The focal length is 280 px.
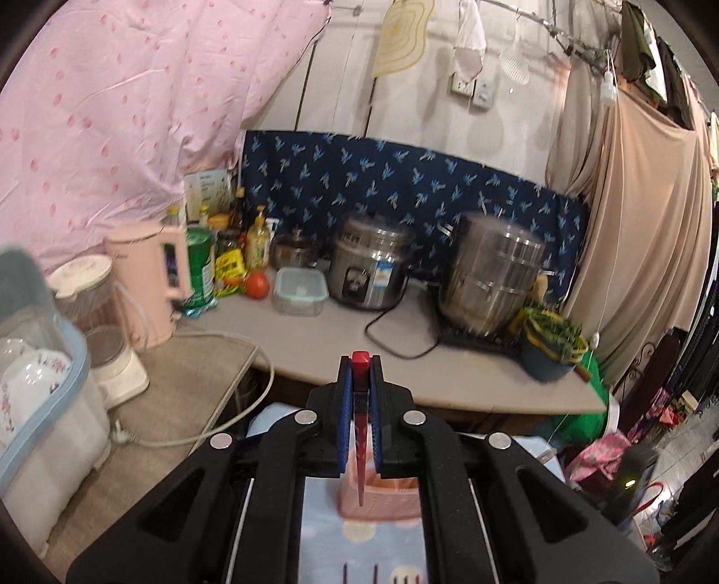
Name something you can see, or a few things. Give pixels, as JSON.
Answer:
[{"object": "red chopstick", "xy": [361, 445]}]

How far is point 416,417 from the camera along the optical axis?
0.075m

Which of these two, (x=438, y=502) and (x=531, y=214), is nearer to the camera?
(x=438, y=502)

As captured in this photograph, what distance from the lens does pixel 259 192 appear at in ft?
3.337

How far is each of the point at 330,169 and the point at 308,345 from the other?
0.651 m

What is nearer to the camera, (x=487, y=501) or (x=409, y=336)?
(x=487, y=501)

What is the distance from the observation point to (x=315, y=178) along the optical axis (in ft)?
3.192

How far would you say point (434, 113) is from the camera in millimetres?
908

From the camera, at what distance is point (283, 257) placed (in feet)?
3.098

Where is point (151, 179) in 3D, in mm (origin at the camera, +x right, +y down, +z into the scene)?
(-540, -291, 519)

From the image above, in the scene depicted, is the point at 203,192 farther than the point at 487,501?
Yes

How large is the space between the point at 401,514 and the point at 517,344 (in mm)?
647

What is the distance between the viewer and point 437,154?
0.874 meters

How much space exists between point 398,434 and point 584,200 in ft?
4.289

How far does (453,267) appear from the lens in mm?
757

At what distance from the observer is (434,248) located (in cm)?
105.5

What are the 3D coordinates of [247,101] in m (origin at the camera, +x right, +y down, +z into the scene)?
(-0.406, -0.684, 0.763)

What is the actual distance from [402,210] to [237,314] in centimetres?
67.5
